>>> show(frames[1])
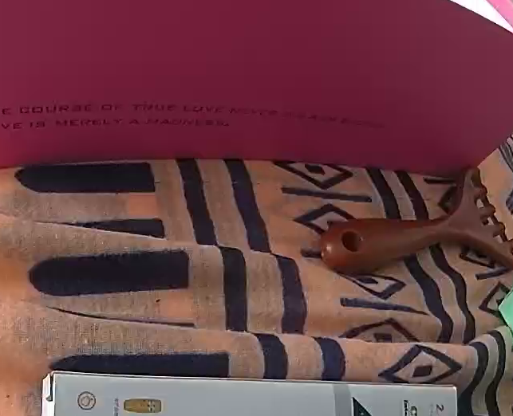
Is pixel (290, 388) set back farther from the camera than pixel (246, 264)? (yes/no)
No.
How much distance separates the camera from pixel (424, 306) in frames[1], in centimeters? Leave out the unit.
21.5
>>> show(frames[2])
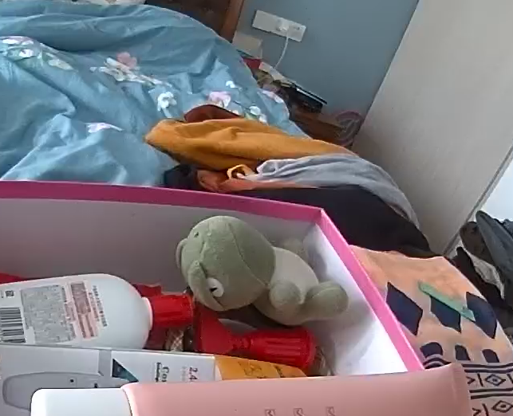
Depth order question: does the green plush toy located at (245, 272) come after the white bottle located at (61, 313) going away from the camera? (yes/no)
Yes.
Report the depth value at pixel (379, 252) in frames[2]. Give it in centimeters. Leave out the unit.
67.0
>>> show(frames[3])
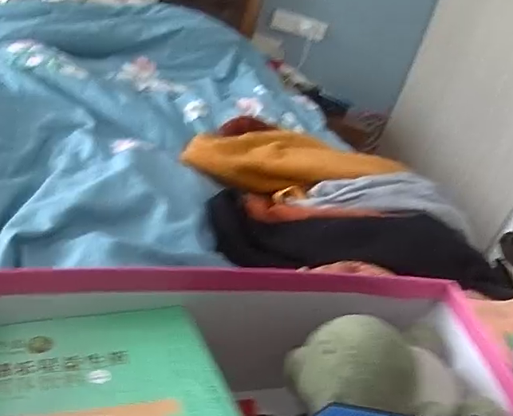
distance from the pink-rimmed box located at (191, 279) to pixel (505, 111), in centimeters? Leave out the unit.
193.3
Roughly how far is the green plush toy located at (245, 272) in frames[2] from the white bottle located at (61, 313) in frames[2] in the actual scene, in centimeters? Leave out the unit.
12.3
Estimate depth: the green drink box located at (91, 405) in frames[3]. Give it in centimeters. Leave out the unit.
16.1
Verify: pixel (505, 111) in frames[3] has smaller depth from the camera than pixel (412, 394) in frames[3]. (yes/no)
No.
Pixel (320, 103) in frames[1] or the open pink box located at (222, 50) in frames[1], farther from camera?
pixel (320, 103) in frames[1]
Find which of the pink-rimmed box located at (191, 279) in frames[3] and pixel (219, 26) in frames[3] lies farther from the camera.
pixel (219, 26) in frames[3]
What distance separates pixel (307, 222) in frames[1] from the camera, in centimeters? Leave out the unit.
21.8
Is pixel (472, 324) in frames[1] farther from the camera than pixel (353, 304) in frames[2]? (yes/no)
No.
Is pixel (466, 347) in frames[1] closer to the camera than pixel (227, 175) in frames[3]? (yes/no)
Yes.
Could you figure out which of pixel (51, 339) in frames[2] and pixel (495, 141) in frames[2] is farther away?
pixel (495, 141) in frames[2]
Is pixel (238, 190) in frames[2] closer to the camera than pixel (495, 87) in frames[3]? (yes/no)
Yes.
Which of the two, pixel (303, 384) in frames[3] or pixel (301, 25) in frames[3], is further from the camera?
pixel (301, 25) in frames[3]
